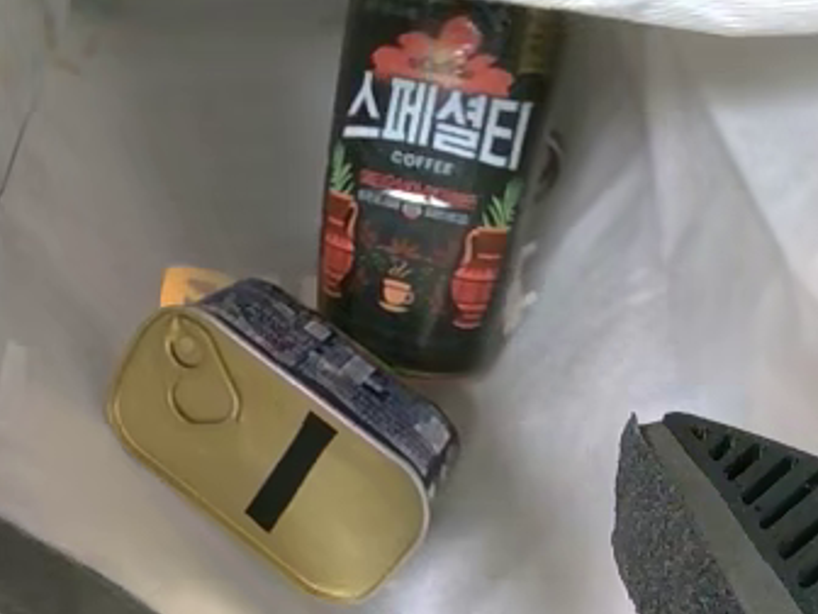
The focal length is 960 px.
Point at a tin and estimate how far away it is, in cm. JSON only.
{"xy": [271, 447], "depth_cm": 27.9}
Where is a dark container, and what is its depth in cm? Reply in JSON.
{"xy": [429, 188], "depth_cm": 29.0}
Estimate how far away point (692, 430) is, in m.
0.109
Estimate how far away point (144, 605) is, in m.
0.220
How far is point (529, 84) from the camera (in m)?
0.281
